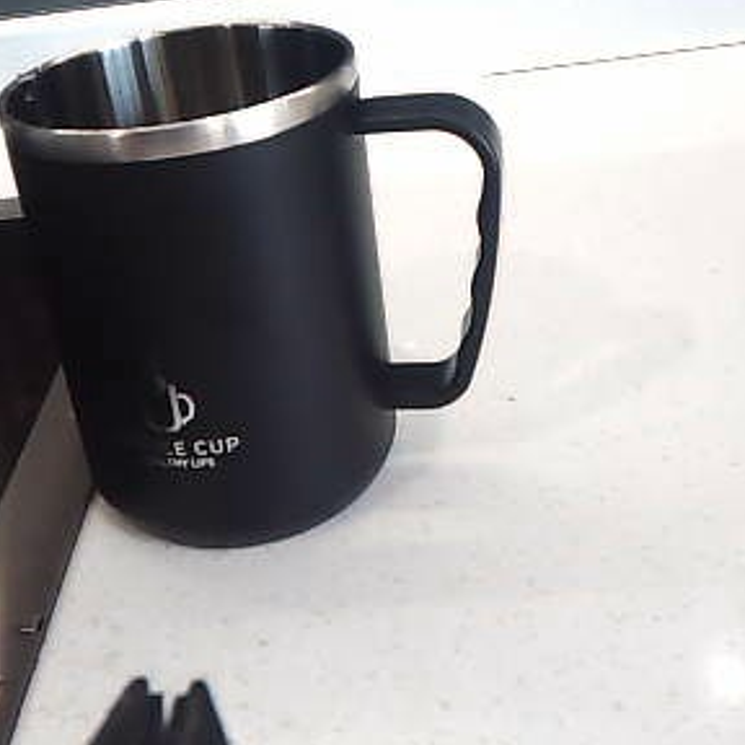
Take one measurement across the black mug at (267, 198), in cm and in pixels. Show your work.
Real size: about 12.6 cm
Edge pixels: (223, 27), (346, 503)
Apparent size = sqrt((346 - 223)^2 + (503 - 27)^2) = 492 px
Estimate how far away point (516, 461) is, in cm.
30.5
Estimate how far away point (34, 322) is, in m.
0.503
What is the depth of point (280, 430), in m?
0.269
